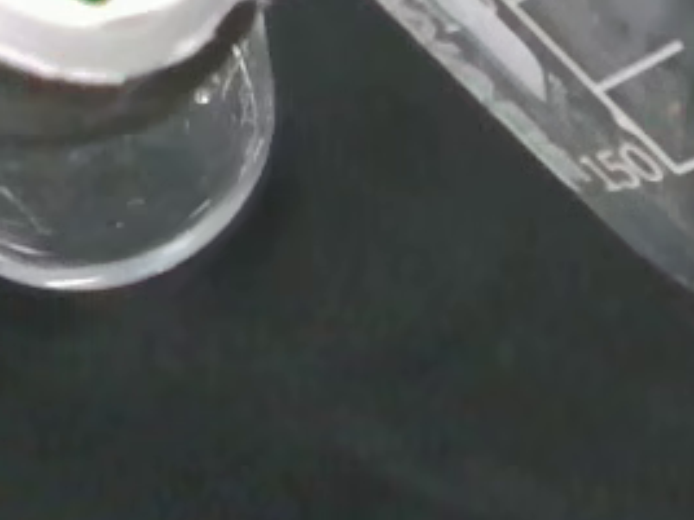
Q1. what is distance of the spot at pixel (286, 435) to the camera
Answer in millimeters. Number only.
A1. 263

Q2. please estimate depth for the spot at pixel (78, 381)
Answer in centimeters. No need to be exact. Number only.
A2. 27

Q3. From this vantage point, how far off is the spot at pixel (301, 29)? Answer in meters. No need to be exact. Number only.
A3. 0.29

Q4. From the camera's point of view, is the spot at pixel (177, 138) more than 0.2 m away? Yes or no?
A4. Yes.

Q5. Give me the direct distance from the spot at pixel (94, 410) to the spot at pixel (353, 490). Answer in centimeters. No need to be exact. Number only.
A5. 4

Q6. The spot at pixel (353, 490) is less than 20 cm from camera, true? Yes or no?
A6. No.

